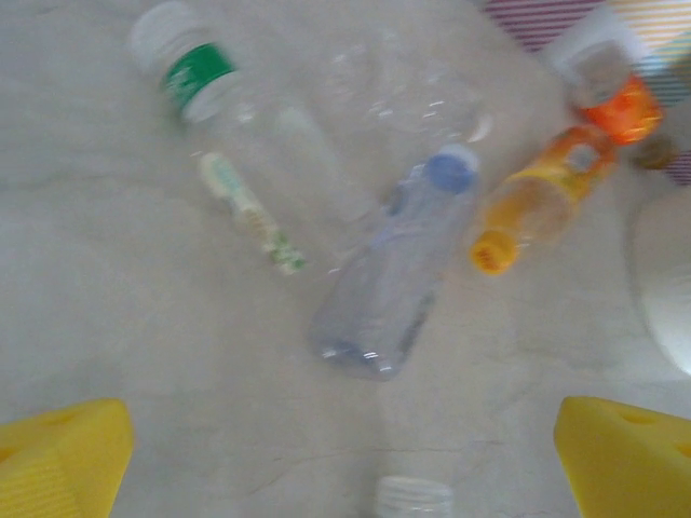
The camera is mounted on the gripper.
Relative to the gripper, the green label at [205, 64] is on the left.
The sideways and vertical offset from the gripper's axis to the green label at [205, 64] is 6.8 centimeters to the left and 6.8 centimeters up.
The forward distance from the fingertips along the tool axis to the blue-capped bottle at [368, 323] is 11.9 centimeters.
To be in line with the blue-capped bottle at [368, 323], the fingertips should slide 1.5 centimeters to the right.
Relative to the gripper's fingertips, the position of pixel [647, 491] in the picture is lower.
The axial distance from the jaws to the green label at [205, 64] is 16.7 centimeters.
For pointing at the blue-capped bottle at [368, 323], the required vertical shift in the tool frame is down.
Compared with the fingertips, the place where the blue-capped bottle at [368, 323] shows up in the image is higher.
